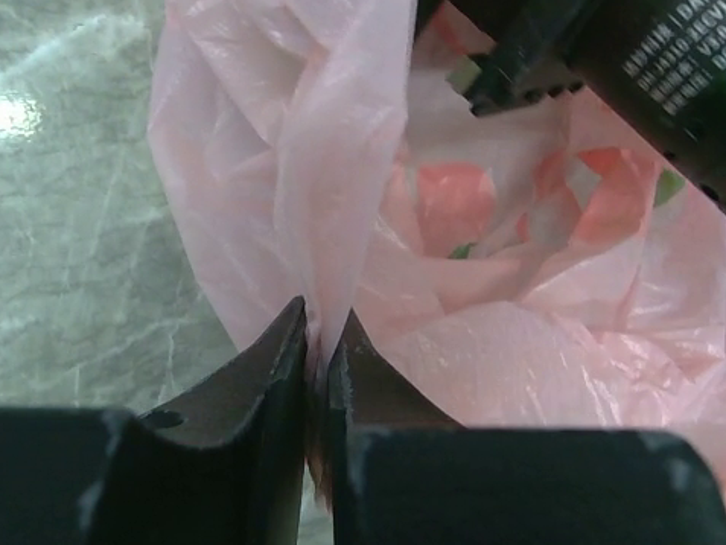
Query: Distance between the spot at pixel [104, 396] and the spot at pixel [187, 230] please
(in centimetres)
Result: 6.9 centimetres
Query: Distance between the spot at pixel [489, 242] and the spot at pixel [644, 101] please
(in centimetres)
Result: 12.5 centimetres
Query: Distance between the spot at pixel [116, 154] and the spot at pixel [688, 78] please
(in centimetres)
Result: 17.7 centimetres
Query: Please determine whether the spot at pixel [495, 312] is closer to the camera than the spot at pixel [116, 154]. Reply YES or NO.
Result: NO
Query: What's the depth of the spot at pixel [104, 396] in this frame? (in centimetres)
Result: 21.6 centimetres
